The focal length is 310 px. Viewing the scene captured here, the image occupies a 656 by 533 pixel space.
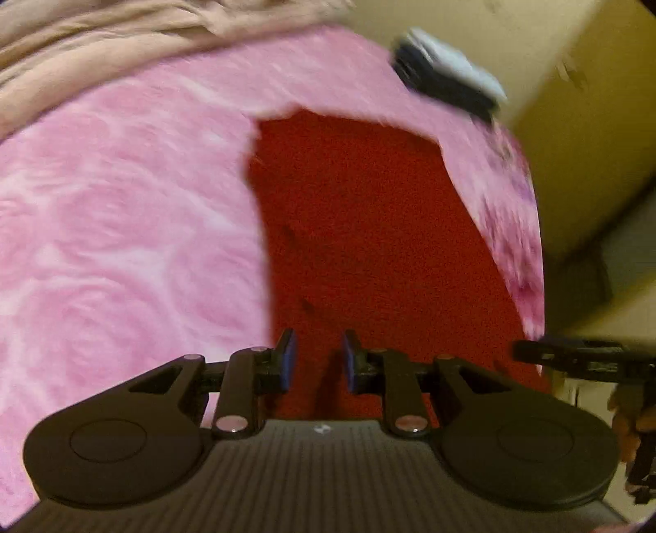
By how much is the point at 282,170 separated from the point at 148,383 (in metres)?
0.214

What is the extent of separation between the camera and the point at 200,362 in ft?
0.300

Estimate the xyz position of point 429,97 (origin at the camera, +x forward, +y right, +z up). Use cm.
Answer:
(48.9, 20.2, 31.2)

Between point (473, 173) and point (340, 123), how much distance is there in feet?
0.727

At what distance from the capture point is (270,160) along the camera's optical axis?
260mm

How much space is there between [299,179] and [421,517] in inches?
9.76

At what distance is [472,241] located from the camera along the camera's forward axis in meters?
0.304

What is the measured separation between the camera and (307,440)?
5.6cm

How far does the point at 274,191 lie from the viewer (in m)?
0.243

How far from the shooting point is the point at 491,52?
0.691m

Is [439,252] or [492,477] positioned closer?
[492,477]

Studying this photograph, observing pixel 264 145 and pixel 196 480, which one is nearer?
pixel 196 480

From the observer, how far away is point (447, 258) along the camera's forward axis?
27.2cm

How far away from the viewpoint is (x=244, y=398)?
0.072m

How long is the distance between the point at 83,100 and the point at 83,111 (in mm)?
28

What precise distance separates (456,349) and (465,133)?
410mm

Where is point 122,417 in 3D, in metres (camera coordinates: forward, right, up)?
(0.054, -0.046, -0.036)

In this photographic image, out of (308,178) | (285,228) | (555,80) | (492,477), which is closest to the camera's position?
(492,477)

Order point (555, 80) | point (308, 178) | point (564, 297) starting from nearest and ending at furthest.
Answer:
point (308, 178) → point (555, 80) → point (564, 297)

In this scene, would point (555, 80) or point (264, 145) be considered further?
point (555, 80)

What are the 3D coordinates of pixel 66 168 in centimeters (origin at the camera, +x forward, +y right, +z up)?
(18.9, -22.3, 8.4)

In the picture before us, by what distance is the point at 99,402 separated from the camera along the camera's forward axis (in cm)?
5.7

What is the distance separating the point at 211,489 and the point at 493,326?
0.932 feet
